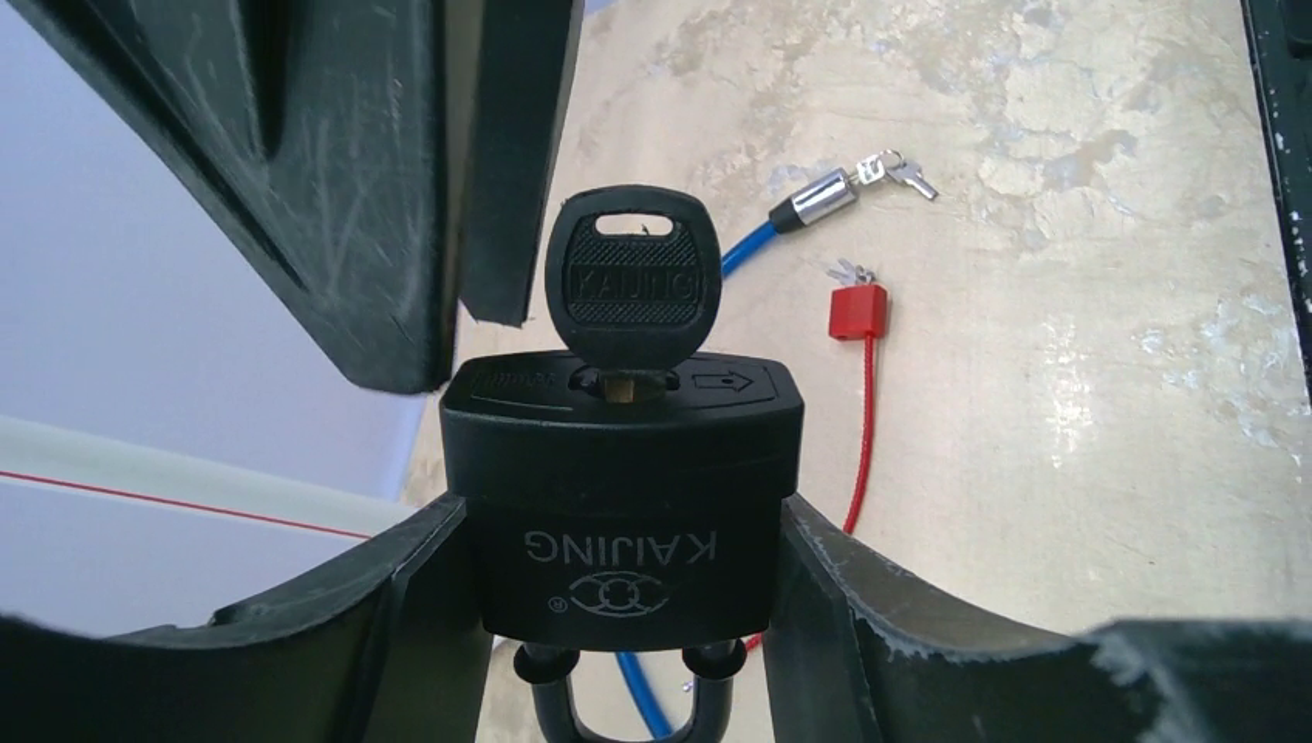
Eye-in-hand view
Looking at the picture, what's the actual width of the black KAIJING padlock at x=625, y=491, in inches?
2.2 inches
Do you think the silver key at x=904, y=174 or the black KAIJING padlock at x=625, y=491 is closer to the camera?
the black KAIJING padlock
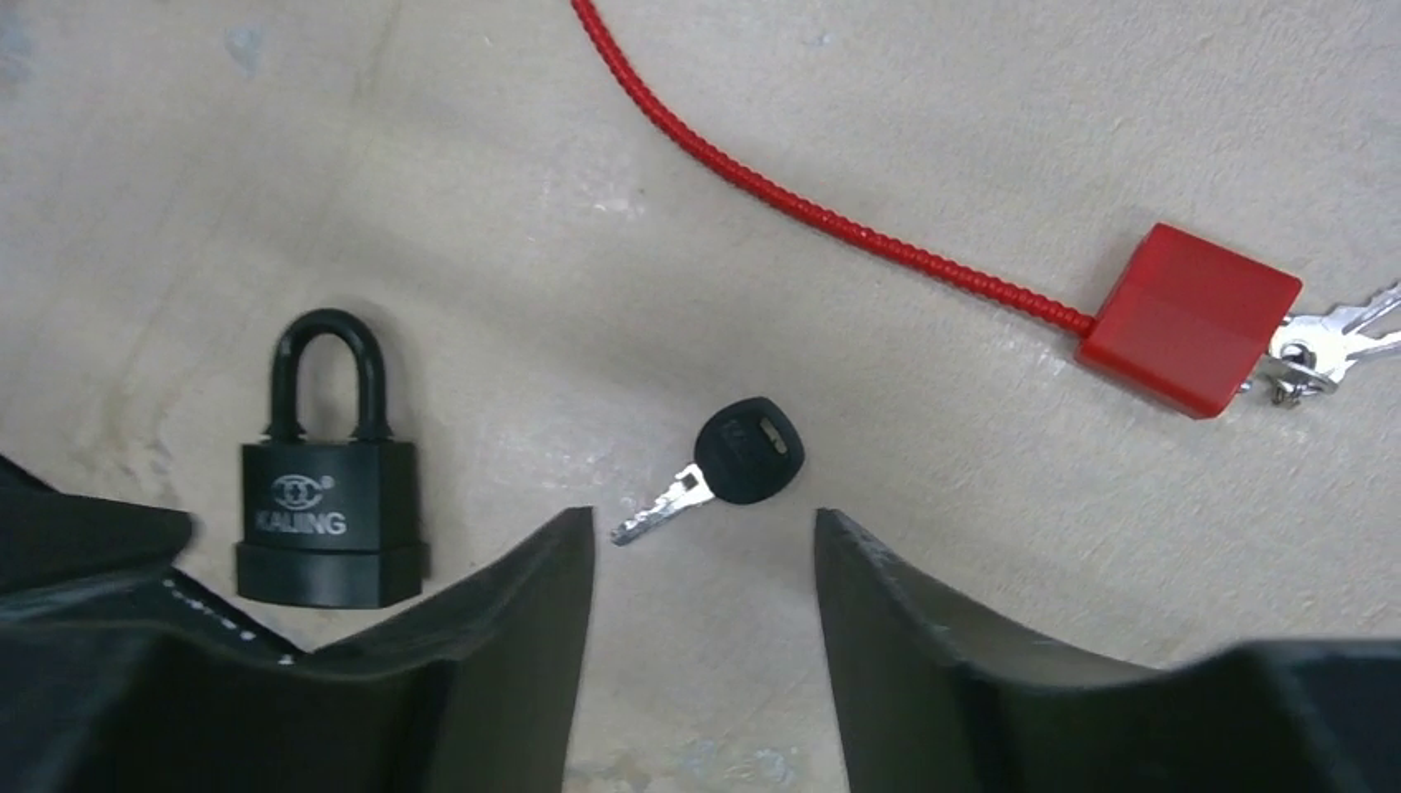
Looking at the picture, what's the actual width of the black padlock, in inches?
2.0 inches
